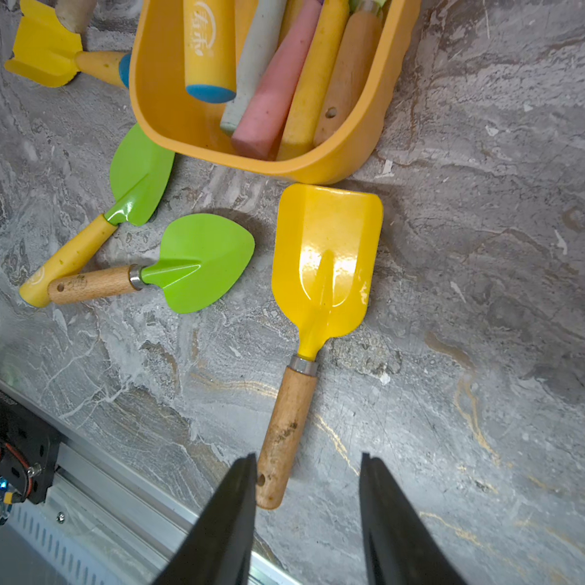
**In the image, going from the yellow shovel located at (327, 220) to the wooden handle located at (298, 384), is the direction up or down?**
down

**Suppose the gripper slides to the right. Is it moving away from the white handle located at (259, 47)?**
yes

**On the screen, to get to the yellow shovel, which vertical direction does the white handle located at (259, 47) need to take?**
down

